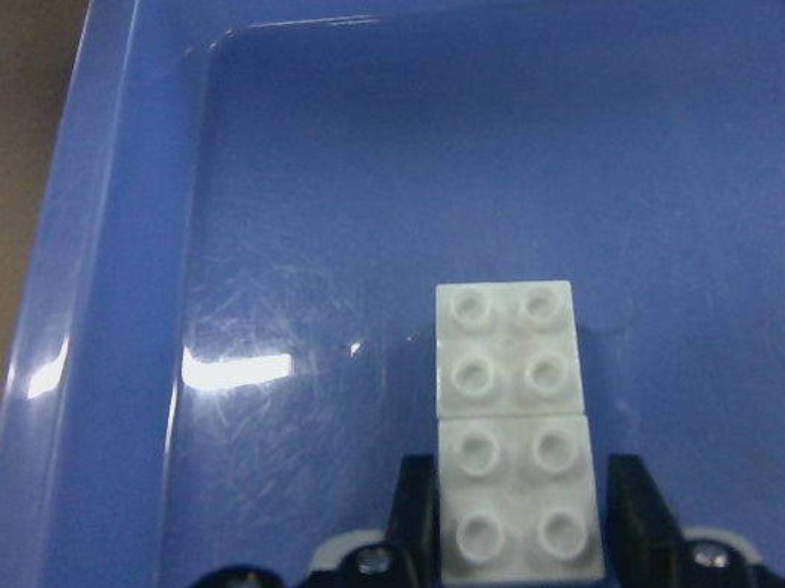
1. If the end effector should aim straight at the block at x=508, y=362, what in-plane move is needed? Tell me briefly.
Move 3 mm to the left and 32 mm up.
